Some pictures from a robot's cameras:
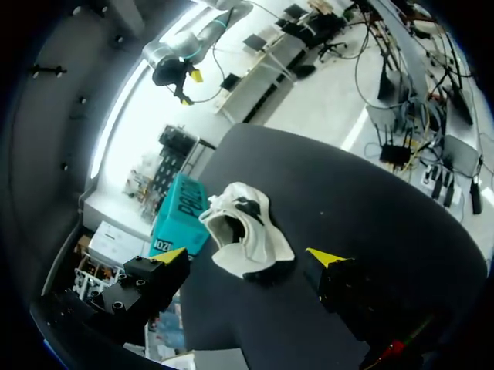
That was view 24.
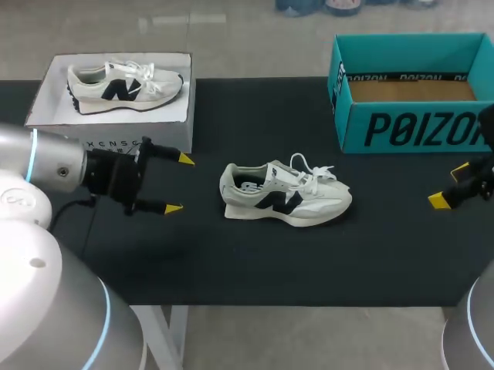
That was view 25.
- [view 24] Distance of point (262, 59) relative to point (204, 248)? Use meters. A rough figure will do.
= 2.95
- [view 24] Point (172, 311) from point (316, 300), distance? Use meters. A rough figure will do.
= 2.52
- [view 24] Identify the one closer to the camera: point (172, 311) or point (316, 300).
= point (316, 300)
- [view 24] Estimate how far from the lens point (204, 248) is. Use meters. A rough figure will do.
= 0.52
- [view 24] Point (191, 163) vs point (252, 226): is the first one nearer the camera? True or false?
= false
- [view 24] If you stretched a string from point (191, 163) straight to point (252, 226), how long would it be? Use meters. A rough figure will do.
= 3.24
